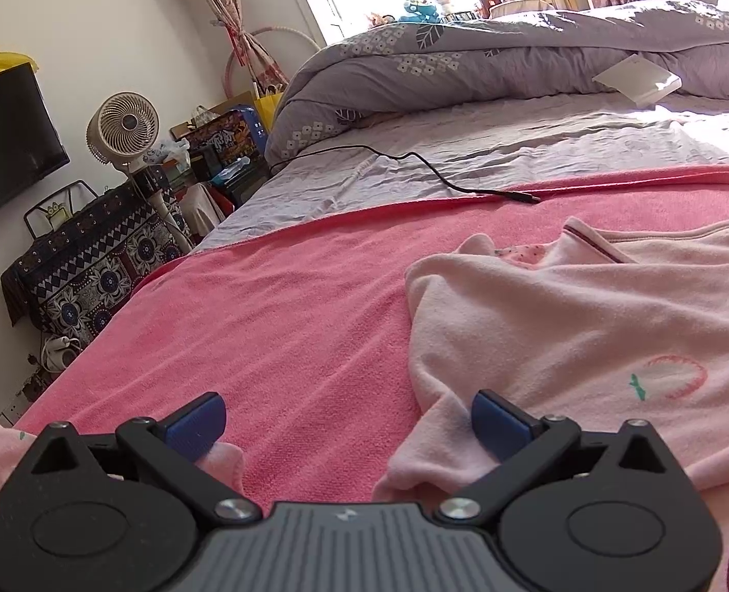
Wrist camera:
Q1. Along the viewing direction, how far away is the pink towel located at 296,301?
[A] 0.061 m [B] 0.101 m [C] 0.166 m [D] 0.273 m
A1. [D] 0.273 m

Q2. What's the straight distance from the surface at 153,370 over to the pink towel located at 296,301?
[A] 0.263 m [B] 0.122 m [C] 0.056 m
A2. [B] 0.122 m

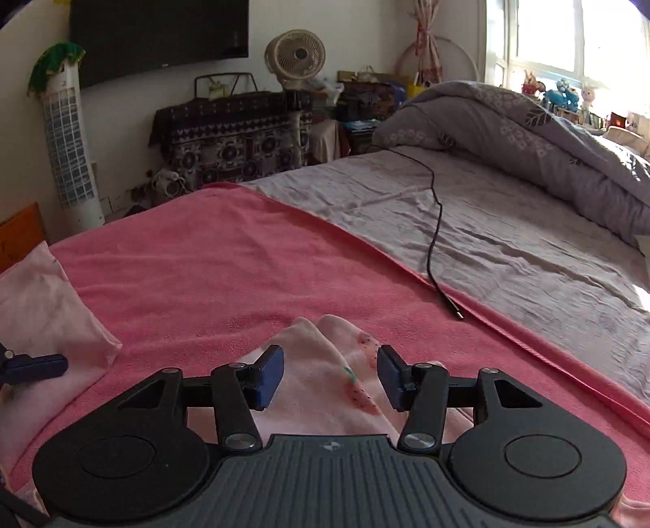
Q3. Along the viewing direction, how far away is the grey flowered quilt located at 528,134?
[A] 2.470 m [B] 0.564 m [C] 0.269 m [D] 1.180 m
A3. [B] 0.564 m

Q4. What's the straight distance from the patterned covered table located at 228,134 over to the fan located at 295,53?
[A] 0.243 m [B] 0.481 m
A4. [B] 0.481 m

